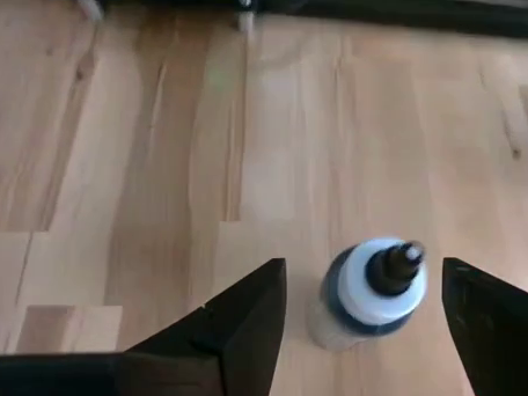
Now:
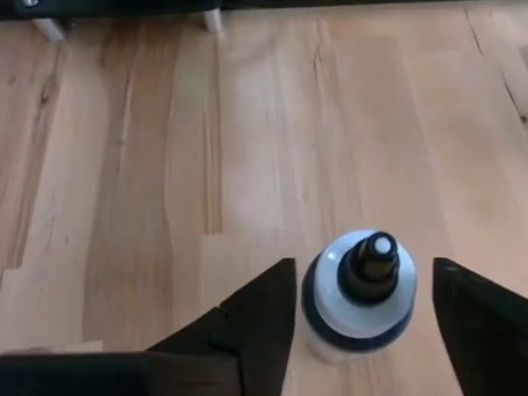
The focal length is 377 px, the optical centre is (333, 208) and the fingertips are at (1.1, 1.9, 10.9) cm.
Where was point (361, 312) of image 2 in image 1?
[379, 302]
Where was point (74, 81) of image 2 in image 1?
[110, 61]
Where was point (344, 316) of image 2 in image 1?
[365, 304]
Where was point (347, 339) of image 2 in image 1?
[361, 324]
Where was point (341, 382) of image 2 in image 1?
[333, 365]
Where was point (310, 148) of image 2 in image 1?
[324, 152]
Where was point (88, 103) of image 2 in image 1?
[122, 84]
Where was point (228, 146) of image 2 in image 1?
[250, 141]
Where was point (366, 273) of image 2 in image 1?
[393, 272]
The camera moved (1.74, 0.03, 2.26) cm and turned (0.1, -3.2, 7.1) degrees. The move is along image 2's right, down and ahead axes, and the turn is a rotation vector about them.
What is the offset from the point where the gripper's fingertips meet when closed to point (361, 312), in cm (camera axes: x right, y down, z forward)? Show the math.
Match in image 1: (379, 302)
Lens distortion: small
Corrected for the turn = (379, 302) rotated by (-0.1, 3.2, -7.1) degrees = (412, 296)
Parallax in x = 412 - 361 = 51 px
Pixels from centre = 412 - 333 = 79 px
Depth = (focal length × move right - pixels from centre × move ahead) / parallax = (377 × 1.74 - 79 × 2.26) / 51 = (655.98 - 178.54) / 51 = 477.44 / 51 = 9.4 cm
Right of the camera = (x - centre x) × depth / focal length = (361 - 333) × 9.4 / 377 = 0.7 cm
Down from the camera = (y - centre y) × depth / focal length = (312 - 208) × 9.4 / 377 = 2.6 cm
Offset = (right, down, depth) - fingertips = (0.7, 2.6, 9.4) - (1.1, 1.9, 10.9) = (-0.4, 0.7, -1.5) cm
Would closing now pinch that exact spot? yes
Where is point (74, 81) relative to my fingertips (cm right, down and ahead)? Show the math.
Match in image 1: (110, 61)
Lens distortion: small
Corrected for the turn = (110, 61) rotated by (-0.1, 3.2, -7.1) degrees = (122, 93)
Parallax in x = 122 - 74 = 48 px
Pixels from centre = 122 - 333 = -211 px
Depth = (focal length × move right - pixels from centre × move ahead) / parallax = (377 × 1.74 - (-211) × 2.26) / 48 = (655.98 - (-476.86)) / 48 = 1132.84 / 48 = 23.6 cm
Right of the camera ≈ -16.5 cm
Down from the camera ≈ -8.0 cm
Offset = (right, down, depth) - fingertips = (-16.5, -8.0, 23.6) - (1.1, 1.9, 10.9) = (-17.6, -9.9, 12.7) cm
Would closing now pinch that exact spot? no
